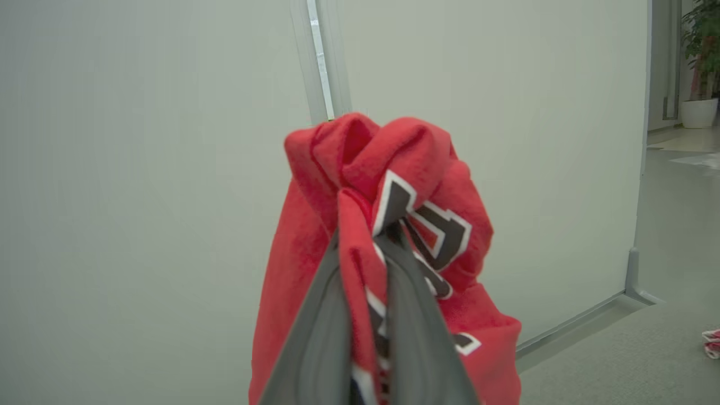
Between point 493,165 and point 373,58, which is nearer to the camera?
point 373,58

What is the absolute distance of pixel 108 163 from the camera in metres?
0.441

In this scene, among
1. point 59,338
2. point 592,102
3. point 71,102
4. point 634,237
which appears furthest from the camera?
point 634,237

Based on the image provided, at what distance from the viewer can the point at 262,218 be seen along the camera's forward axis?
0.527 m

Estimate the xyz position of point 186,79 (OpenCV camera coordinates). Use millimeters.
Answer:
(-295, -194, 459)

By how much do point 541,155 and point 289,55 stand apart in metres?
0.640

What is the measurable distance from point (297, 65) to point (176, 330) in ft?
1.821

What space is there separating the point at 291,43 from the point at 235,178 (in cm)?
26.9

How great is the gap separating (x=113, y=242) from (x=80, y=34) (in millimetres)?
342

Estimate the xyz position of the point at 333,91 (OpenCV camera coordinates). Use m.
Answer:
(-0.052, -0.200, 0.537)

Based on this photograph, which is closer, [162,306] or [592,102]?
[162,306]

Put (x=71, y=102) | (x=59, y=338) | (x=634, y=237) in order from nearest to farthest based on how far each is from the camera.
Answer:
(x=71, y=102), (x=59, y=338), (x=634, y=237)

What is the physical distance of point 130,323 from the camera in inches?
19.18

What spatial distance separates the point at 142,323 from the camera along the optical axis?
1.616ft

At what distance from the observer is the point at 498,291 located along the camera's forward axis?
0.722 meters

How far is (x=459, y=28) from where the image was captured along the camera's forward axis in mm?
578

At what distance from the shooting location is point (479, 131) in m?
0.627

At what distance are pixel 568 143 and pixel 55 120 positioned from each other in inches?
42.50

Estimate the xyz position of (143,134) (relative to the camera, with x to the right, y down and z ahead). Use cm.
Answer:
(-36.5, -9.9, 45.1)

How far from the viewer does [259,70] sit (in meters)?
0.490

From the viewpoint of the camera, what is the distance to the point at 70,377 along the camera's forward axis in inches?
18.44

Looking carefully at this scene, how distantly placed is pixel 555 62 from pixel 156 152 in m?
0.889

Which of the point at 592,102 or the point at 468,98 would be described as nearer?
the point at 468,98
